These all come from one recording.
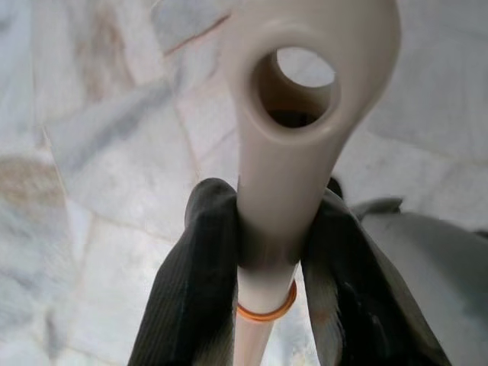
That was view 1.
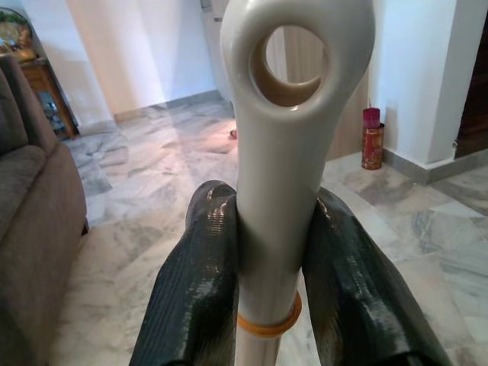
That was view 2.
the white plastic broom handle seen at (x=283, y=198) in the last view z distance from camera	7.1 centimeters.
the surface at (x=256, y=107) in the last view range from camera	6.1 centimeters.
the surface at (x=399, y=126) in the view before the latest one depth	61.6 centimeters.
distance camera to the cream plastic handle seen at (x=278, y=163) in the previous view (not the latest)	6.2 centimeters.
